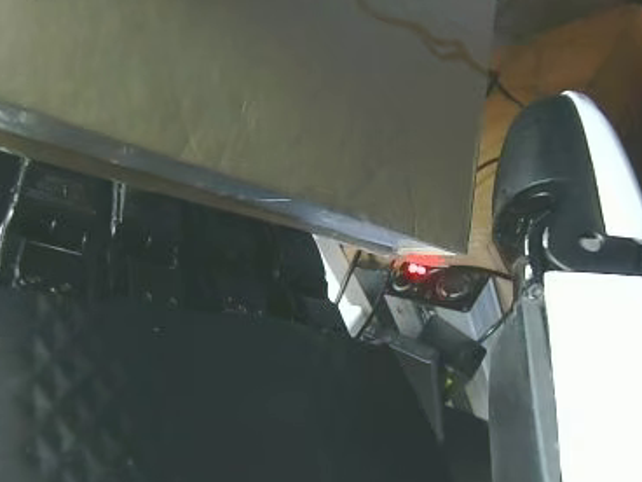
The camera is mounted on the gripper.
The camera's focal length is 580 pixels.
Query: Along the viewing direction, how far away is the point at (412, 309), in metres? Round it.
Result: 0.54 m.
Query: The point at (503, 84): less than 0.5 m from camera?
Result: No.
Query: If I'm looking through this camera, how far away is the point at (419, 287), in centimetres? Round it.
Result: 54 cm.
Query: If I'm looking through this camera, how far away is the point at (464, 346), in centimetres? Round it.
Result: 50 cm.
